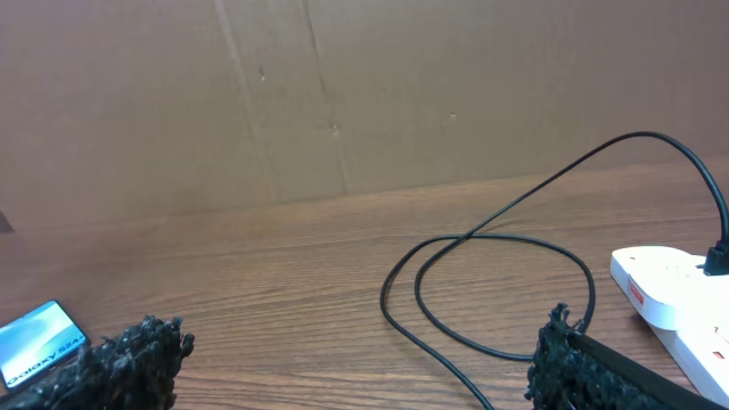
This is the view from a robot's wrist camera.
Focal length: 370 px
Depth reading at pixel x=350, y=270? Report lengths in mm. About 454 mm.
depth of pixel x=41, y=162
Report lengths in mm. 763 mm.
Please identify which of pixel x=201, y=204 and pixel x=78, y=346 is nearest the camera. Should be pixel x=78, y=346.
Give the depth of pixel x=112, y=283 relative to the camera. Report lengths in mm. Looks like 545 mm.
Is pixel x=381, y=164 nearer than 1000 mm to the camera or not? yes
